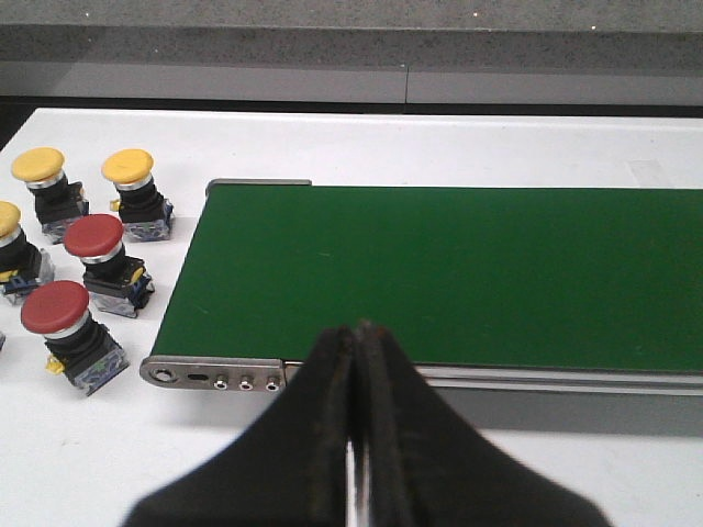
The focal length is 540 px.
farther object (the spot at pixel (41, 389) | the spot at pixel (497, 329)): the spot at pixel (41, 389)
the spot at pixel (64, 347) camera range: 332mm
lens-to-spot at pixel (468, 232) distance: 366mm
